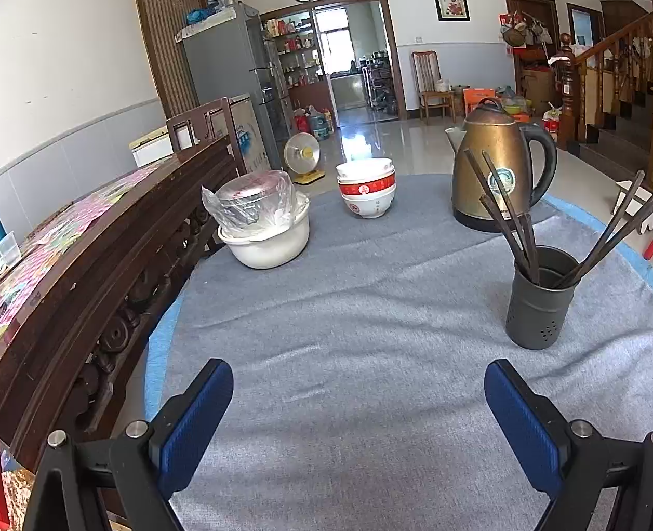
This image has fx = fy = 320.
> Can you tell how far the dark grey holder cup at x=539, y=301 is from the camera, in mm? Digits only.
274
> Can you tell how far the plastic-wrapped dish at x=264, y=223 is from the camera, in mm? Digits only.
527
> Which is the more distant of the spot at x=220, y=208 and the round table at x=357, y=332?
spot at x=220, y=208
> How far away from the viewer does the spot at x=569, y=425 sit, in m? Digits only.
0.058
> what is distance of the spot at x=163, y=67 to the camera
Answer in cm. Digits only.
202.7
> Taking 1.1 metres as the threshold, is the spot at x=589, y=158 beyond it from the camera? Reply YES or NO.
YES
